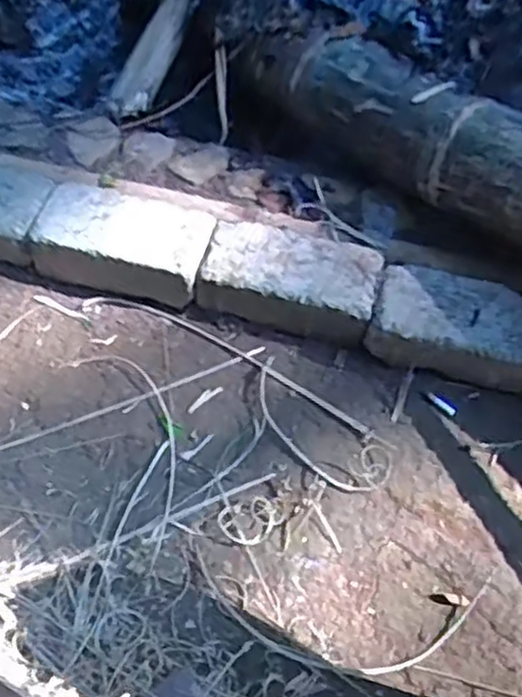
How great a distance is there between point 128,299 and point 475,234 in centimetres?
42.1

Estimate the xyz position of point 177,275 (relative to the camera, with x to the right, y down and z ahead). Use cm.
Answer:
(-9.9, -8.4, 87.1)

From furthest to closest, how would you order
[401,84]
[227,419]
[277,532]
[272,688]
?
[401,84]
[227,419]
[277,532]
[272,688]

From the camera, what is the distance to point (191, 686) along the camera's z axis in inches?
24.24

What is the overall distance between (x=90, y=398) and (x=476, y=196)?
49.4 centimetres

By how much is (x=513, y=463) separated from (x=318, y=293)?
0.290 m

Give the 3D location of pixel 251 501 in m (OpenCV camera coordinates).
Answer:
(-0.010, 0.164, 0.766)

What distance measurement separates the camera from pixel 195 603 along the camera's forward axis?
0.695 meters

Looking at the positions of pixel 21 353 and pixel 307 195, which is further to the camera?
pixel 307 195

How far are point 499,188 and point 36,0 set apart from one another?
901 millimetres

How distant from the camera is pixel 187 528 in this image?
745 mm

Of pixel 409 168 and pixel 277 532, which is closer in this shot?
pixel 277 532

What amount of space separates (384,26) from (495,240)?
52.0 centimetres

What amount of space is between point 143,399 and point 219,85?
472 mm

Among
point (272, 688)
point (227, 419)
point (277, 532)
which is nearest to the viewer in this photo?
point (272, 688)

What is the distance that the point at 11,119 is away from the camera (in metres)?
1.039

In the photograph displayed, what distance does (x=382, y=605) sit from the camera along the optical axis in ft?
2.358

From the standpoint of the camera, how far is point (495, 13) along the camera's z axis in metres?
1.301

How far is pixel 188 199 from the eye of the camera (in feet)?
3.106

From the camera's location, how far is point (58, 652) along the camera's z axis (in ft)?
2.105

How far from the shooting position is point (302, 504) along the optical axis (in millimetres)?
769

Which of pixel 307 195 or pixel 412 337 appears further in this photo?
pixel 307 195

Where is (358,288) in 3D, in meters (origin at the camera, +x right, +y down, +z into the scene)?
(0.112, -0.067, 0.875)
